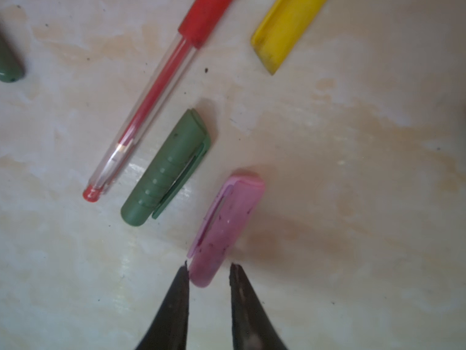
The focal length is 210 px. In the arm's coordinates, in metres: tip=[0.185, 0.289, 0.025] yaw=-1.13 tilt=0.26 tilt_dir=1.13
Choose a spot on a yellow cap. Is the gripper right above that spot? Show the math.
Yellow cap: at (291, 20)
Where the gripper would land: (207, 270)
Offset right in the image ≈ 0.029 m
Offset up in the image ≈ 0.096 m
Image right, in the arm's axes = (cos(yaw), sin(yaw)) = (cos(-1.13), sin(-1.13)) = (0.427, -0.904)
Image up, in the arm's axes = (-sin(yaw), cos(yaw)) = (0.904, 0.427)
Move = offset right × image right + offset up × image up = 0.029 × (0.427, -0.904) + 0.096 × (0.904, 0.427) = (0.099, 0.015) m
Target = tip + move = (0.185, 0.289) + (0.099, 0.015) = (0.284, 0.304) m
Distance to move = √(0.099² + 0.015²) = 0.100 m
Lined up (within 0.02 m)? 0.100 ≥ 0.02, so no
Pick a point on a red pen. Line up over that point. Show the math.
Red pen: at (148, 102)
Where the gripper would land: (207, 270)
Offset right in the image ≈ -0.028 m
Offset up in the image ≈ 0.072 m
Image right, in the arm's axes = (cos(yaw), sin(yaw)) = (cos(-1.13), sin(-1.13)) = (0.427, -0.904)
Image up, in the arm's axes = (-sin(yaw), cos(yaw)) = (0.904, 0.427)
Move = offset right × image right + offset up × image up = -0.028 × (0.427, -0.904) + 0.072 × (0.904, 0.427) = (0.053, 0.056) m
Target = tip + move = (0.185, 0.289) + (0.053, 0.056) = (0.238, 0.345) m
Distance to move = √(0.053² + 0.056²) = 0.077 m
Lined up before moving (within 0.02 m)? 0.077 ≥ 0.02, so no
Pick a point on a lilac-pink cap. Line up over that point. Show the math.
Lilac-pink cap: at (225, 225)
Where the gripper would land: (207, 270)
Offset right in the image ≈ 0.008 m
Offset up in the image ≈ 0.023 m
Image right, in the arm's axes = (cos(yaw), sin(yaw)) = (cos(-1.13), sin(-1.13)) = (0.427, -0.904)
Image up, in the arm's axes = (-sin(yaw), cos(yaw)) = (0.904, 0.427)
Move = offset right × image right + offset up × image up = 0.008 × (0.427, -0.904) + 0.023 × (0.904, 0.427) = (0.024, 0.003) m
Target = tip + move = (0.185, 0.289) + (0.024, 0.003) = (0.209, 0.292) m
Distance to move = √(0.024² + 0.003²) = 0.024 m
Lined up before moving (within 0.02 m)? 0.024 ≥ 0.02, so no
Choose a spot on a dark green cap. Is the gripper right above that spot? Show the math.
Dark green cap: at (166, 172)
Where the gripper would land: (207, 270)
Offset right in the image ≈ -0.018 m
Offset up in the image ≈ 0.045 m
Image right, in the arm's axes = (cos(yaw), sin(yaw)) = (cos(-1.13), sin(-1.13)) = (0.427, -0.904)
Image up, in the arm's axes = (-sin(yaw), cos(yaw)) = (0.904, 0.427)
Move = offset right × image right + offset up × image up = -0.018 × (0.427, -0.904) + 0.045 × (0.904, 0.427) = (0.033, 0.035) m
Target = tip + move = (0.185, 0.289) + (0.033, 0.035) = (0.218, 0.324) m
Distance to move = √(0.033² + 0.035²) = 0.048 m
Lined up (within 0.02 m)? 0.048 ≥ 0.02, so no
